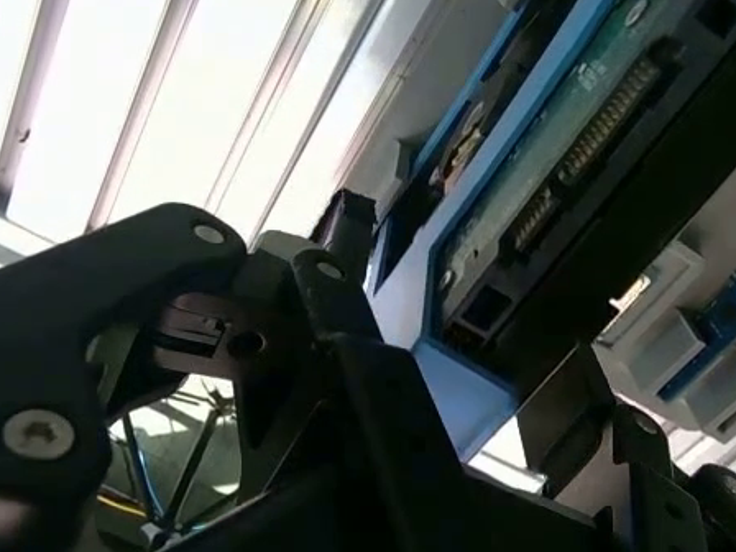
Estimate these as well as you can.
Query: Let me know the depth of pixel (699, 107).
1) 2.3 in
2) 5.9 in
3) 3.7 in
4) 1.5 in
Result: 3
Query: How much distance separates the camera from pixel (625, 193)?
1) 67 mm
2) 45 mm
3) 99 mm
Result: 3
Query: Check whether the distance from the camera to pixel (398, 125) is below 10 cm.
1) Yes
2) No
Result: 2
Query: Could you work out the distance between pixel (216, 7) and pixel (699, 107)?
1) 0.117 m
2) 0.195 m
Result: 2
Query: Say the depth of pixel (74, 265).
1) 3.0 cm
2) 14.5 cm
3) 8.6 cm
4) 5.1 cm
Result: 3
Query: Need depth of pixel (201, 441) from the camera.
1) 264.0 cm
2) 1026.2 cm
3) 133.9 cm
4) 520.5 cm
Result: 3
